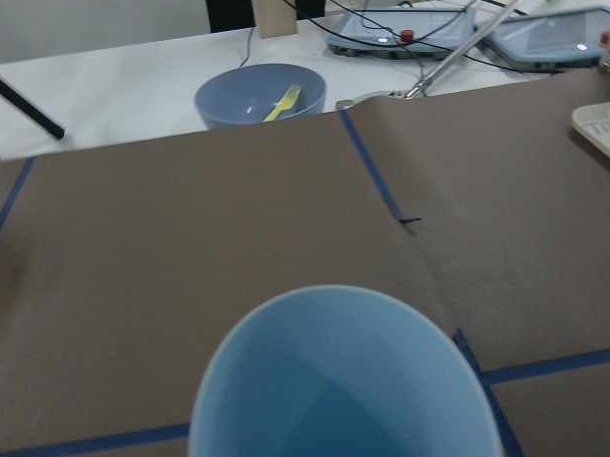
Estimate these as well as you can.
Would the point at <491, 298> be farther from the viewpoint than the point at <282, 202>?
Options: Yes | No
No
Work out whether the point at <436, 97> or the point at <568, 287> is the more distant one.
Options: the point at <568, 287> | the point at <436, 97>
the point at <436, 97>
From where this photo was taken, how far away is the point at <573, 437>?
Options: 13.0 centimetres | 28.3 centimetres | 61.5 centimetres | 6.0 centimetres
28.3 centimetres
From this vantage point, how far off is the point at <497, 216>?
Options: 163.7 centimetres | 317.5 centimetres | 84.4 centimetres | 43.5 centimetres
43.5 centimetres
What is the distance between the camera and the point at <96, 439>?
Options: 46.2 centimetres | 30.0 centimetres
30.0 centimetres
